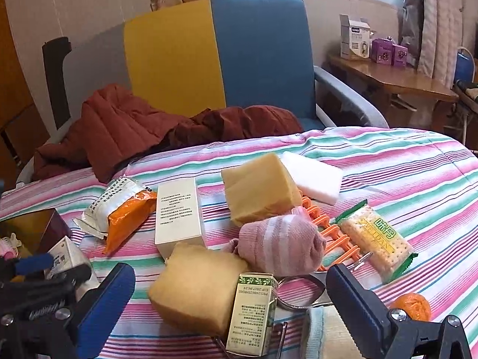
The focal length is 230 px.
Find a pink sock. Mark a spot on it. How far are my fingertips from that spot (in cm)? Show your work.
Where the fingertips would meet: at (231, 258), depth ≈ 12.9 cm
Pink sock: at (279, 245), depth ≈ 17.9 cm
Forward = object depth - fingertip depth = 17.9 - 12.9 = 5.0 cm
Right of the fingertips ≈ 3.9 cm
Down from the fingertips ≈ 0.4 cm
Total distance = sqrt(forward^2 + right^2 + down^2) = sqrt(5.0^2 + 3.9^2 + 0.4^2) = 6.4 cm
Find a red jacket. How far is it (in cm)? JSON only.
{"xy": [126, 129], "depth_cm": 41.1}
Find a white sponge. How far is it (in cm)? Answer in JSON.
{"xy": [313, 174], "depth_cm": 29.8}
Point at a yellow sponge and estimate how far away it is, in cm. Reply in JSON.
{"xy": [193, 289], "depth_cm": 17.3}
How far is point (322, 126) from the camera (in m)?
0.819
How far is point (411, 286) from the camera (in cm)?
18.0
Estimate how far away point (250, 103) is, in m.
0.844
